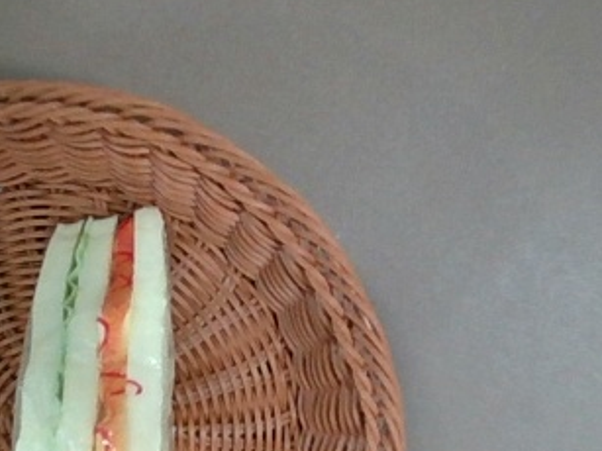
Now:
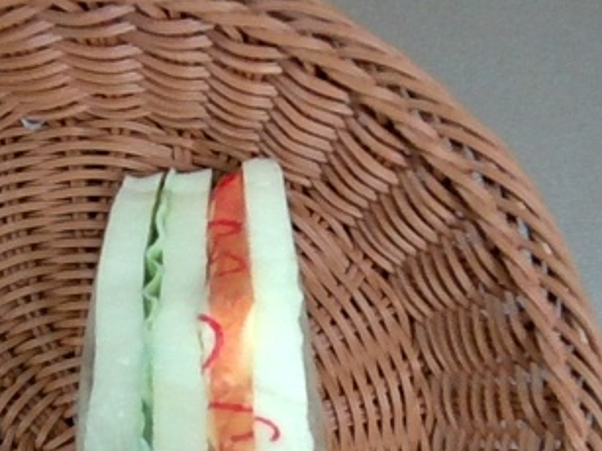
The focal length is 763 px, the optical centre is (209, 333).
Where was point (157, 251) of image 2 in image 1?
[75, 276]
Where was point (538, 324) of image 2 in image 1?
[331, 315]
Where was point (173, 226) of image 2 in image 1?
[87, 258]
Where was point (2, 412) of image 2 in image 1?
out of view
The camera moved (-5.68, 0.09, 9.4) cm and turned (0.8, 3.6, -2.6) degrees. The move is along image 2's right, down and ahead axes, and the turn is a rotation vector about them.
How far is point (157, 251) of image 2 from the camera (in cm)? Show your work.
In image 1: (75, 276)
Lens distortion: small
With the camera's turn undone = (75, 276) rotated by (-0.8, -3.6, 2.6) degrees = (28, 279)
Disparity in x = 28 - 157 = -129 px
Pixels from centre = 28 - 209 = -181 px
Depth = (focal length * move right - pixels from centre * move ahead) / disparity = (763 * (-5.68) - (-181) * 9.4) / (-129) = (-4333.84 - (-1701.4)) / (-129) = -2632.44 / (-129) = 20.4 cm
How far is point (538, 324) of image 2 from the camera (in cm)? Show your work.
In image 1: (331, 315)
Lens distortion: small
With the camera's turn undone = (331, 315) rotated by (-0.8, -3.6, 2.6) degrees = (283, 330)
Disparity in x = 283 - 538 = -255 px
Pixels from centre = 283 - 209 = 74 px
Depth = (focal length * move right - pixels from centre * move ahead) / disparity = (763 * (-5.68) - 74 * 9.4) / (-255) = (-4333.84 - 695.6) / (-255) = -5029.44 / (-255) = 19.7 cm
